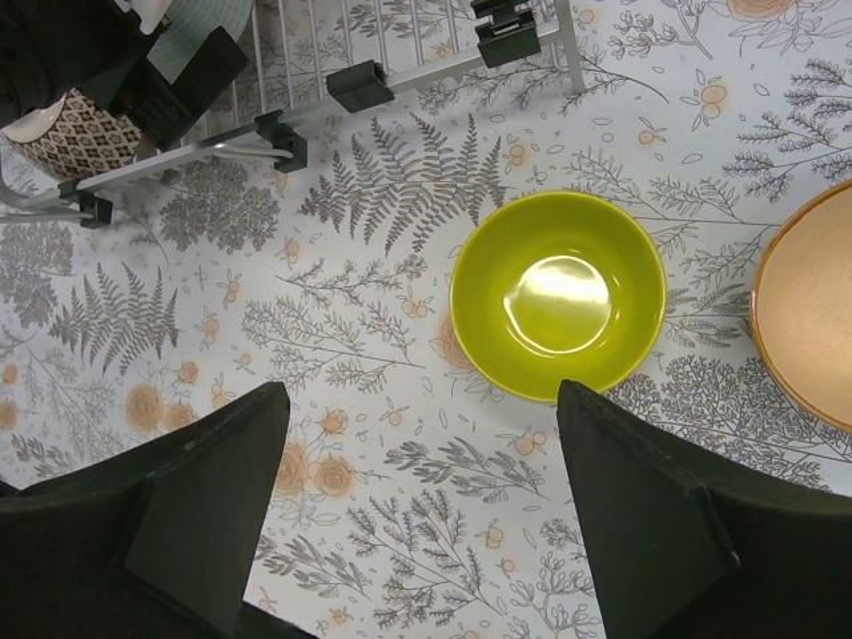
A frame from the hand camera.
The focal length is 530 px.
Operator: Turning the camera which way, right or left, would succeed in moving the dish rack at [276, 99] toward the centre of the frame?
(1) left
(2) right
Robot: 1
Operator: If a pan meant to centre the tan plate at [803, 285] went the wrong way, which edge of the view would the tan plate at [803, 285] drift toward, left or right?
(1) right
(2) left
Robot: 1
